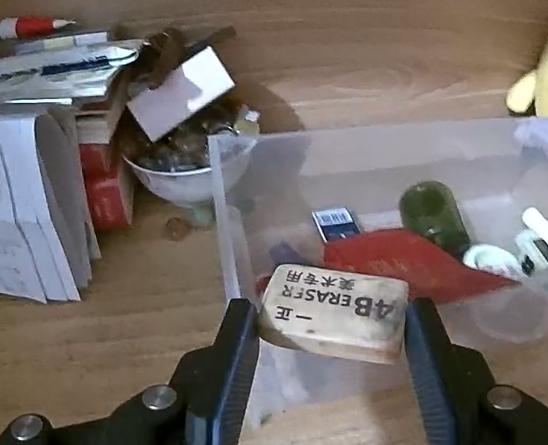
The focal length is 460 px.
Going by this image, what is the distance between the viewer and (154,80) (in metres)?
0.279

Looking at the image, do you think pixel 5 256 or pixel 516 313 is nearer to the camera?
pixel 516 313

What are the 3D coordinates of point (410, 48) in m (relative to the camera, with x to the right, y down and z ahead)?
(0.124, -0.162, 0.390)

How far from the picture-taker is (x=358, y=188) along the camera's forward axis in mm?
335

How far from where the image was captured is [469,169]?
0.343 metres

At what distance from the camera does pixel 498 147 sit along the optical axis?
334 mm

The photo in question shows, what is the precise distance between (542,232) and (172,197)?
28.2cm

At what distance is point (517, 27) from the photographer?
388 millimetres

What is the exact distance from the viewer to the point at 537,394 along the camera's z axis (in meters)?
0.219

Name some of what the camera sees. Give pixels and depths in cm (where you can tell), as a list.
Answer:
- clear bin (371,139)
- eraser (332,314): 12.2 cm

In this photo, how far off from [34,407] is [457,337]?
0.773ft

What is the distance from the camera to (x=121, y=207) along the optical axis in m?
0.316

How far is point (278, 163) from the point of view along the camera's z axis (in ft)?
1.012

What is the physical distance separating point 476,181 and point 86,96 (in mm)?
299

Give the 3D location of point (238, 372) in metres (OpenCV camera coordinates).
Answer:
(-0.008, 0.031, 0.093)

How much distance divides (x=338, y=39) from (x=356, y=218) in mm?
159

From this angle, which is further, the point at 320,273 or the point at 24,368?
the point at 24,368

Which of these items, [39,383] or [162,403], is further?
[39,383]
